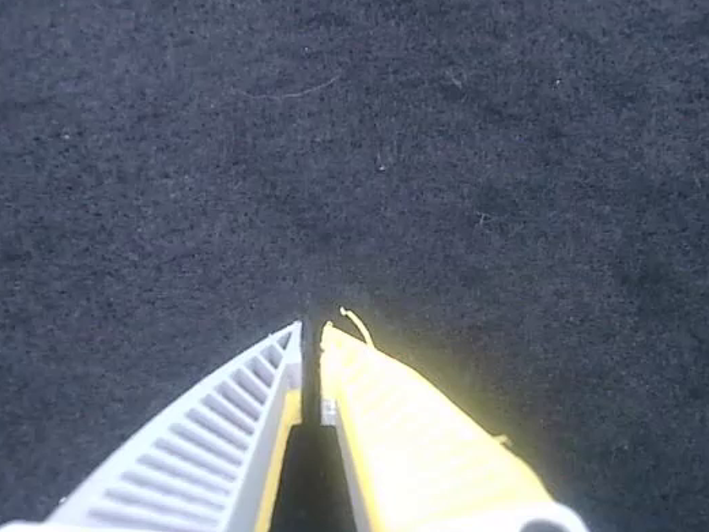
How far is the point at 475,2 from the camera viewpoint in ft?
0.49

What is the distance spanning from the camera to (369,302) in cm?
13.8

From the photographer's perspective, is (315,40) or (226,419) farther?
(315,40)

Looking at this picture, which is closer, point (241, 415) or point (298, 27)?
point (241, 415)

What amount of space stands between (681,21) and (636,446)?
10.4 cm

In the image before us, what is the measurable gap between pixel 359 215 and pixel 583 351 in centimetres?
5.7

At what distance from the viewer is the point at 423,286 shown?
5.37 inches

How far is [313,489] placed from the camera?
0.13m

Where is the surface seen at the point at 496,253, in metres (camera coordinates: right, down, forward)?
(0.031, -0.003, 0.136)

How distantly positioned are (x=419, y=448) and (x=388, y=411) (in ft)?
0.03

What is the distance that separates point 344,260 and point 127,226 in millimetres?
50

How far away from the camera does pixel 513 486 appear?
0.08m

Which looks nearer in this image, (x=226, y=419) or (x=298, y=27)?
(x=226, y=419)

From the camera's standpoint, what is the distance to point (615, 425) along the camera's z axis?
0.427 feet

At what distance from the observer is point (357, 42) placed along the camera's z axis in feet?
0.50

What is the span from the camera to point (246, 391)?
110 mm

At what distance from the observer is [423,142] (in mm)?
141

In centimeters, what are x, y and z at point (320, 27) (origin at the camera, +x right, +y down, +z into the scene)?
(-0.9, -6.0, 15.4)

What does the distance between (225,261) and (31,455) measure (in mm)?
58

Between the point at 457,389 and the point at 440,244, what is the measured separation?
3.2 centimetres

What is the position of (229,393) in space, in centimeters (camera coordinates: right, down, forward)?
(-2.1, 2.2, 10.7)
